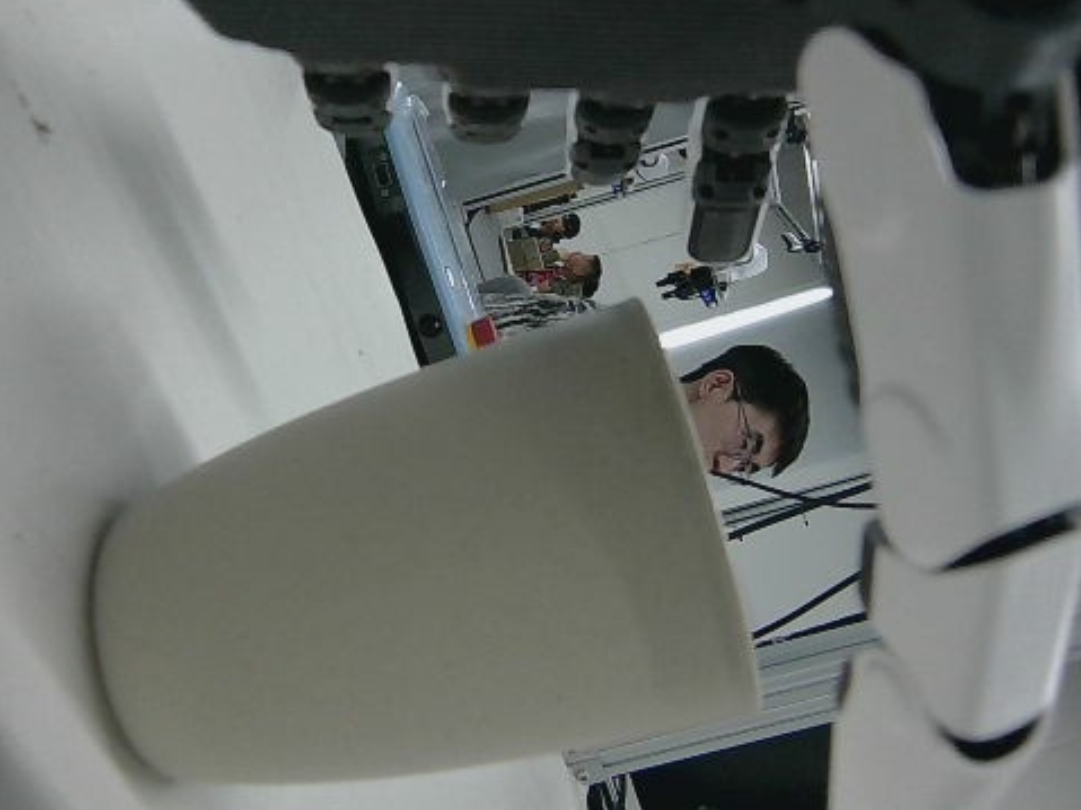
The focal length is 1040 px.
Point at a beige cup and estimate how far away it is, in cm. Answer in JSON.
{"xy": [454, 569], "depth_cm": 15.8}
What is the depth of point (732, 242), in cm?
17.7
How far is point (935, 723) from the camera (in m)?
0.096
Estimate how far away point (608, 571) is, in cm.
15.3
